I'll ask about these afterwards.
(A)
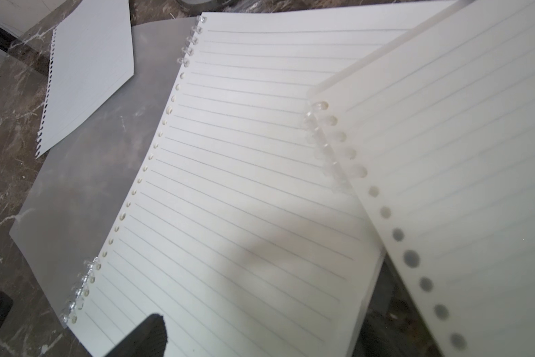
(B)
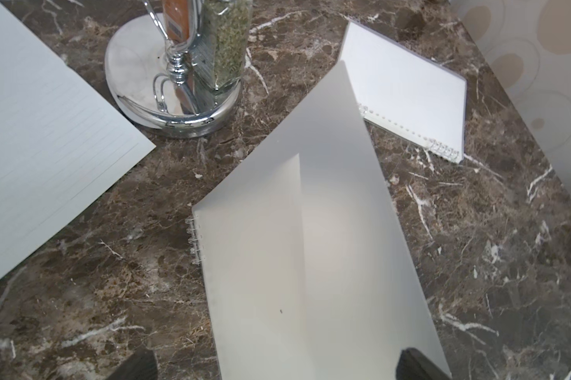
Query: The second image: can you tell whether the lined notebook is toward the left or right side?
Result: left
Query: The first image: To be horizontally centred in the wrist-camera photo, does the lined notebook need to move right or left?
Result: left
